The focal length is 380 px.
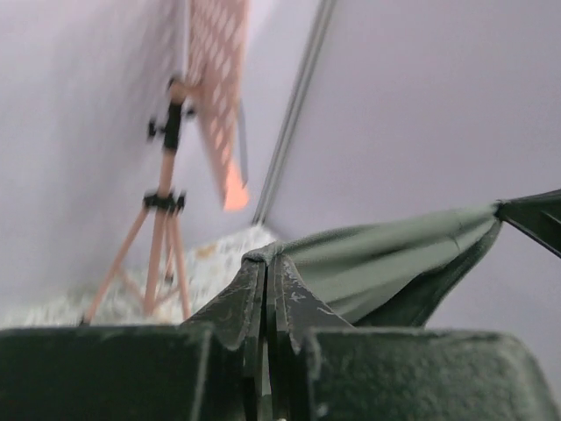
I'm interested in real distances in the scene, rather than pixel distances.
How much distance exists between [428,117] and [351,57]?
9.35 inches

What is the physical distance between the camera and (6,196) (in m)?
0.61

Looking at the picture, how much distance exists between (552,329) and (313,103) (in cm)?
74.4

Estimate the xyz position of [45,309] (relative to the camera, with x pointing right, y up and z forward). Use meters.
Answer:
(-0.473, -0.198, 0.744)

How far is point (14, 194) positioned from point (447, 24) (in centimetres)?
86.7

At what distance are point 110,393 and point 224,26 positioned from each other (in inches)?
17.82

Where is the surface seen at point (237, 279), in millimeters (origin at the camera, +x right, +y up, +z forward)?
(-12, -20, 110)

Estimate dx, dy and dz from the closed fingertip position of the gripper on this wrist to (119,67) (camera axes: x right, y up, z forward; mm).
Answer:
(-269, 263, 486)

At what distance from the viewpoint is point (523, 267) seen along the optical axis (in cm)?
76.5

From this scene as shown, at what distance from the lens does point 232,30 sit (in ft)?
1.27

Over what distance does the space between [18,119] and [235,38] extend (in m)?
0.40

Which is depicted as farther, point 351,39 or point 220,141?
point 351,39

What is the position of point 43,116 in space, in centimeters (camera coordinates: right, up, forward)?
(-37.5, 14.9, 58.9)

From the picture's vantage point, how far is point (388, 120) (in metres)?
0.88

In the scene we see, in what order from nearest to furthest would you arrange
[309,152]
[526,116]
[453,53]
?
[526,116] → [453,53] → [309,152]

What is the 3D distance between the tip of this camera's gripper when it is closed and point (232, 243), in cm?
95.4

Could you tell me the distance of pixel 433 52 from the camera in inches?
31.07

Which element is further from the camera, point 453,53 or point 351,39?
point 351,39

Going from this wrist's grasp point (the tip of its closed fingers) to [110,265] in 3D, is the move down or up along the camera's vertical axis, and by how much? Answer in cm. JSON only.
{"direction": "down", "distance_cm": 10.6}

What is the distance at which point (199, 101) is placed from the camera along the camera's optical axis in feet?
1.85

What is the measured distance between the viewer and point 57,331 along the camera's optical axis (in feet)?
0.11

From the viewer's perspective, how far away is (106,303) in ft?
2.62

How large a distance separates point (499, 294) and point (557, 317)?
10.7 cm

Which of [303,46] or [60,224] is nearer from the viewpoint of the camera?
[60,224]

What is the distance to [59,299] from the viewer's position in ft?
2.53

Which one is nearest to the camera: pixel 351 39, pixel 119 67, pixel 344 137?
pixel 119 67

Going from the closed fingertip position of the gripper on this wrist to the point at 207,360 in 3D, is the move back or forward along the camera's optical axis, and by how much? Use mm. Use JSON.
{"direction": "back", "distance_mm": 114}
